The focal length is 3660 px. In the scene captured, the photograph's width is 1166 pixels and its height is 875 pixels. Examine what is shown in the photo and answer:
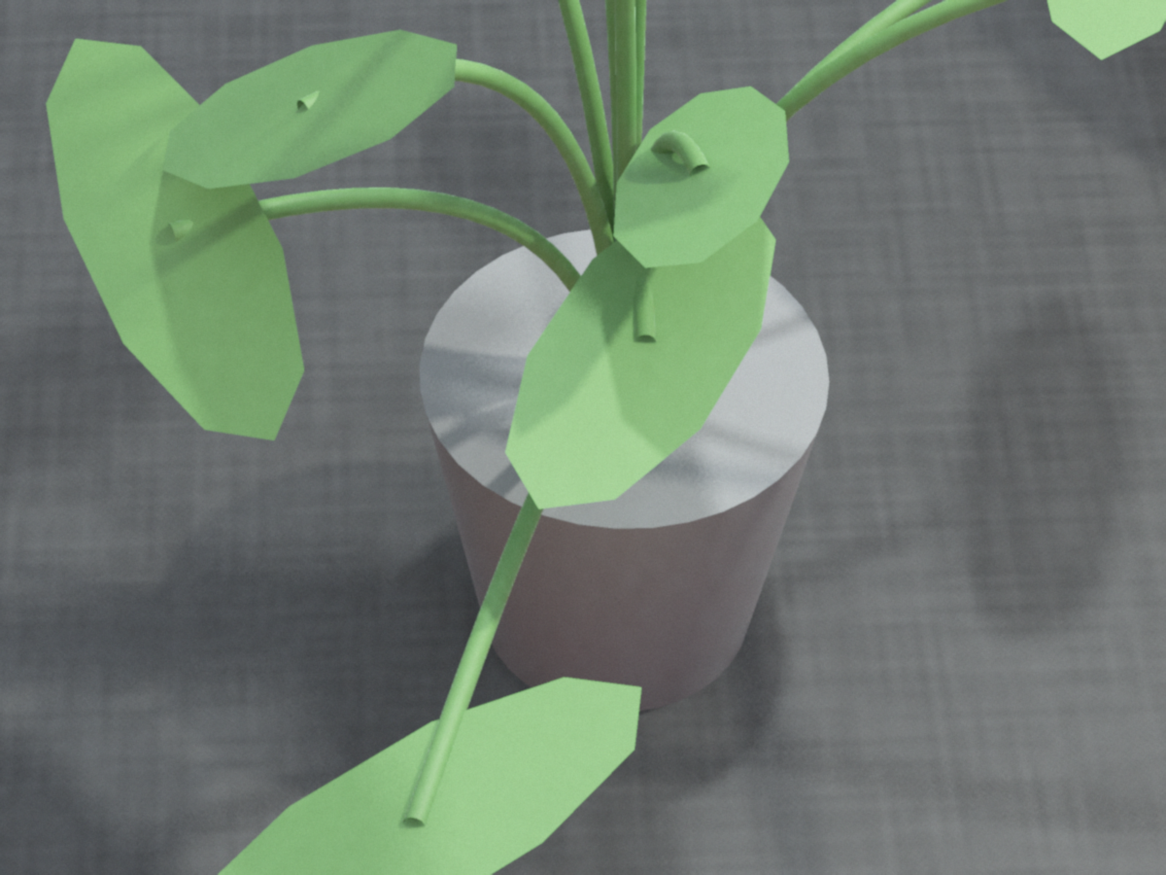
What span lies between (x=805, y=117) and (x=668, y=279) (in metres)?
0.265

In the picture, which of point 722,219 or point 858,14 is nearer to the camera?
point 722,219

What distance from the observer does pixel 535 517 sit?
0.691 metres

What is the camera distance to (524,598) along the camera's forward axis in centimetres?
78.7

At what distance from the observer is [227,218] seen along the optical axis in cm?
68.9

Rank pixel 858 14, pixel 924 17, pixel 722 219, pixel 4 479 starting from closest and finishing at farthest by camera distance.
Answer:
pixel 722 219 < pixel 924 17 < pixel 4 479 < pixel 858 14

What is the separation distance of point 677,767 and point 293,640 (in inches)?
3.66

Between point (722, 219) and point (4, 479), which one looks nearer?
point (722, 219)

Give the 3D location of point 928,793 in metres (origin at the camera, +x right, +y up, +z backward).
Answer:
(0.076, -0.078, -0.803)

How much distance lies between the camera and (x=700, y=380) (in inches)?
26.52

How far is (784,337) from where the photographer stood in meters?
0.786

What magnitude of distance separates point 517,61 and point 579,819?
0.244m

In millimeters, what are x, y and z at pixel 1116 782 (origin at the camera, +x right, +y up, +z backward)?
(118, -76, -806)

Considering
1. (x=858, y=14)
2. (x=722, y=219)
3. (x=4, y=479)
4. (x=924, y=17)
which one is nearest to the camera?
(x=722, y=219)

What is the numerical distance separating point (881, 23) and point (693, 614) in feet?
0.441

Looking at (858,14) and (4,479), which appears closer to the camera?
(4,479)

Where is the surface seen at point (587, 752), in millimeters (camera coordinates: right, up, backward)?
(1, -55, -644)

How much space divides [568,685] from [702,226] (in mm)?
85

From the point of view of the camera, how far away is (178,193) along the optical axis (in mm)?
693

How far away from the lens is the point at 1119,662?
2.718ft

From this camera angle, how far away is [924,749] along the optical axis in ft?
2.662

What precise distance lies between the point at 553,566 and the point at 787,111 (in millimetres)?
115

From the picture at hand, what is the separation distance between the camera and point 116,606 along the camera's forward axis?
835mm
